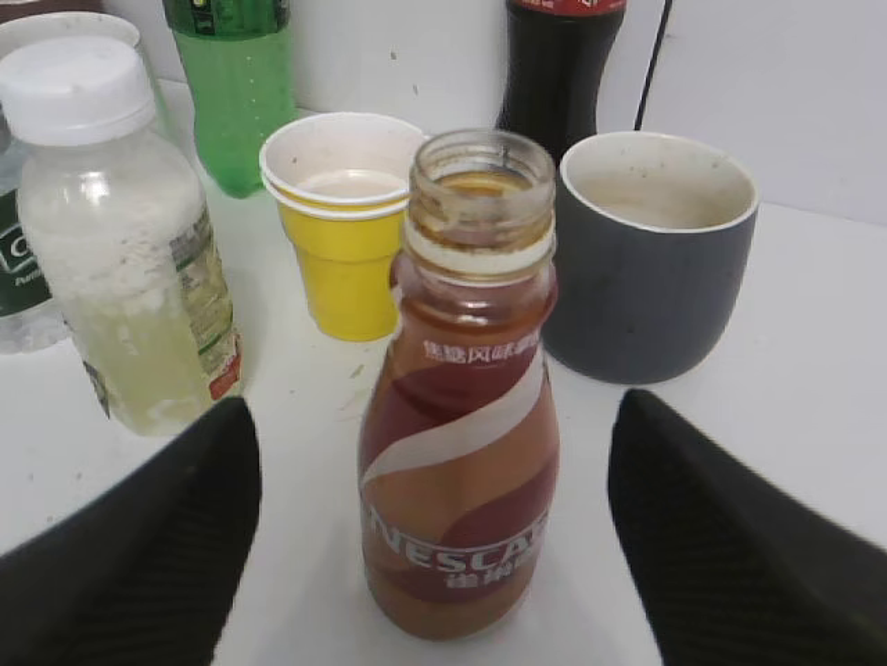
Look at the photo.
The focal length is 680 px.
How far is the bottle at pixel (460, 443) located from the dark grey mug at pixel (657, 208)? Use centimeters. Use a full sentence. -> Going straight from the bottle at pixel (460, 443) to the dark grey mug at pixel (657, 208) covers 19.7 cm.
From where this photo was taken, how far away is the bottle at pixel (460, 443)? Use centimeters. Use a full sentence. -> The bottle at pixel (460, 443) has a depth from the camera of 15.3 cm.
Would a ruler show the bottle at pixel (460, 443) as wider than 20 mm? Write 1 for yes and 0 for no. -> 1
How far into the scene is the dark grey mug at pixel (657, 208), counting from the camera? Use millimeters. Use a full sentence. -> The camera is separated from the dark grey mug at pixel (657, 208) by 310 mm.
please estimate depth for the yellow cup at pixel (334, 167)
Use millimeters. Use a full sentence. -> Looking through the camera, the yellow cup at pixel (334, 167) is about 306 mm away.
